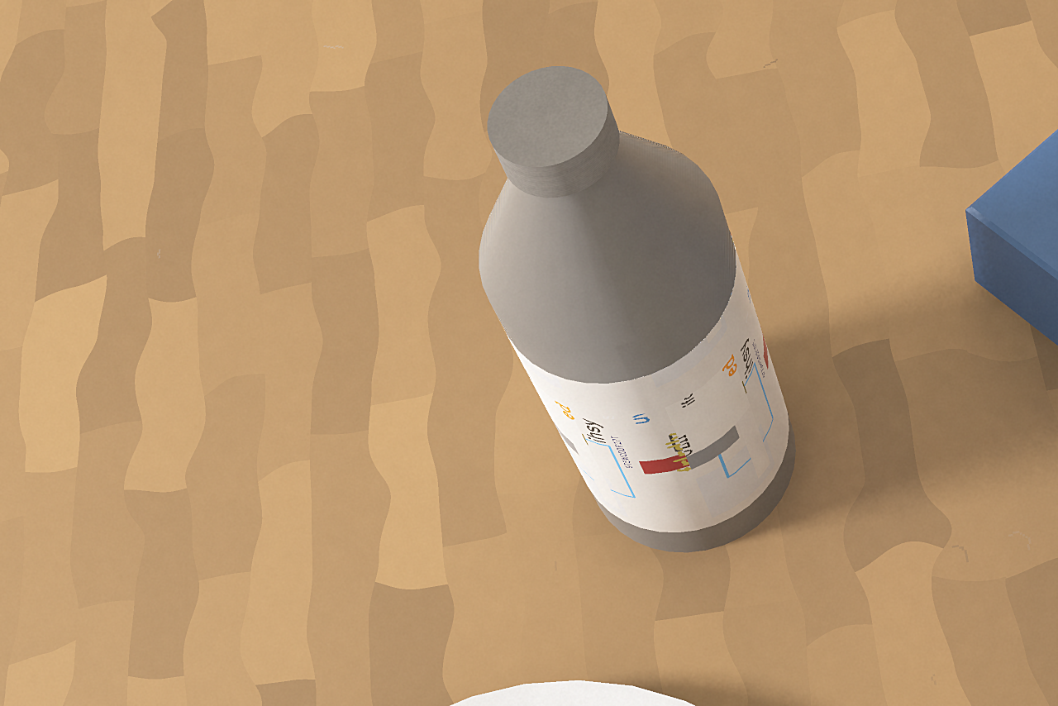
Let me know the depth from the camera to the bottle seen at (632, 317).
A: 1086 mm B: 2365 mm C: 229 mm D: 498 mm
D
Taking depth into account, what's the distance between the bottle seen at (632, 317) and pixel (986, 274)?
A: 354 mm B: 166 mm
B
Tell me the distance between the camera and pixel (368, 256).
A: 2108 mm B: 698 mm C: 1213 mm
B
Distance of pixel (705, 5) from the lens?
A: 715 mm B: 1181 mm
A
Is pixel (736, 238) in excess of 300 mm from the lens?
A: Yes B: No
A
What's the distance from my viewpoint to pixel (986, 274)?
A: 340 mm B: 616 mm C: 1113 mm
B
